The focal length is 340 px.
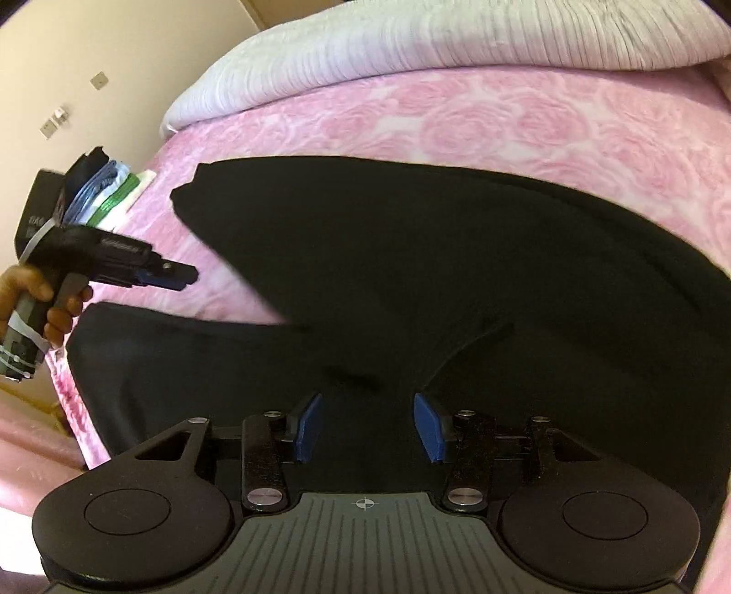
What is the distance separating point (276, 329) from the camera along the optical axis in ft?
0.936

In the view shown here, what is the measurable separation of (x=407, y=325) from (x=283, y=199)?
25.6cm

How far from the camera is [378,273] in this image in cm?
27.0

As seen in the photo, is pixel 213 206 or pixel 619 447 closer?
pixel 619 447

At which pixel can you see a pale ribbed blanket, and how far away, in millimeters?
[434, 40], 408 millimeters

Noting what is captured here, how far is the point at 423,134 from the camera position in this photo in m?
0.361

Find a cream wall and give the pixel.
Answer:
(115, 45)

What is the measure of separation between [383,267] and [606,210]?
0.636 ft

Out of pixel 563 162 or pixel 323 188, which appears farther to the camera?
pixel 323 188

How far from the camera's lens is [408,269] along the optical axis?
26.1 cm

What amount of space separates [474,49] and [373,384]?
511 mm

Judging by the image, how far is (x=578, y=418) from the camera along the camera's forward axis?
160mm

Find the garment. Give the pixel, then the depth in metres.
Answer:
(434, 256), 0.259 metres

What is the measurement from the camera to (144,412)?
0.319 m

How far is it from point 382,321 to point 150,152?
1.897m

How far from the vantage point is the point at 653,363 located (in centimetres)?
15.2

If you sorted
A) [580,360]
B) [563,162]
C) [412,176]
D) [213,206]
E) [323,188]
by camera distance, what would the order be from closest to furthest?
[580,360]
[563,162]
[412,176]
[323,188]
[213,206]

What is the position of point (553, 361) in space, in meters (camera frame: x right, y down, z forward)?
(0.115, 0.028, 0.183)

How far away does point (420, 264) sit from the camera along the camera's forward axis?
0.260m

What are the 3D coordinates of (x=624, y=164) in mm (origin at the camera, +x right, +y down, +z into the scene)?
(248, -145, 230)
